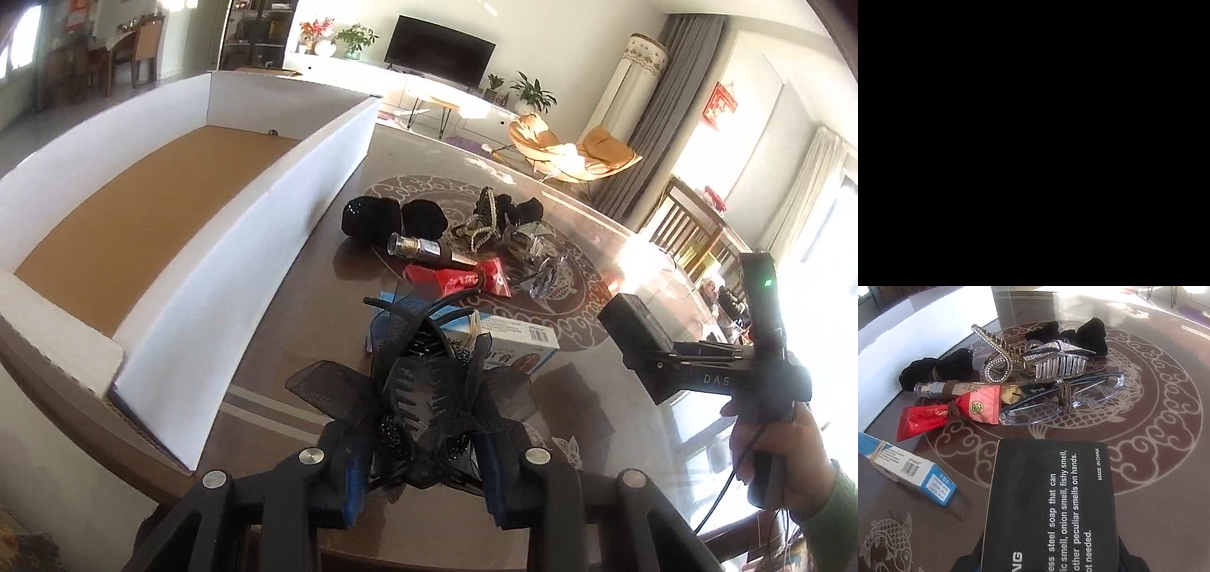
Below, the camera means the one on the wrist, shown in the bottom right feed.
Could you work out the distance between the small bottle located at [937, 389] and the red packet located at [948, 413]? 0.052 metres.
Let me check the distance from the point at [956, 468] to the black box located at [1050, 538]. 0.142 metres.
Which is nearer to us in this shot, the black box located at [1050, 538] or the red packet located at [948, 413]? The black box.
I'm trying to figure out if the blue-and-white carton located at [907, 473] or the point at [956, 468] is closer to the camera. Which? The blue-and-white carton located at [907, 473].
